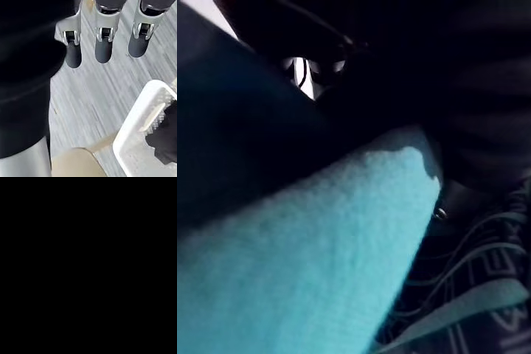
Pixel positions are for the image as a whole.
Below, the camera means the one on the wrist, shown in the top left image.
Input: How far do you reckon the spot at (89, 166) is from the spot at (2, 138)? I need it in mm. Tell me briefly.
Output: roughly 560 millimetres
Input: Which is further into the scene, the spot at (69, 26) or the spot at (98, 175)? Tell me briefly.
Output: I'd go with the spot at (98, 175).
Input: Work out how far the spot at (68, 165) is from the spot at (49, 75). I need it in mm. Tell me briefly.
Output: About 570 millimetres apart.
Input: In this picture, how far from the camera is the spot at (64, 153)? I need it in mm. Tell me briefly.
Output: About 592 millimetres.
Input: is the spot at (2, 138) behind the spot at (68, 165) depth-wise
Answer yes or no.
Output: No.
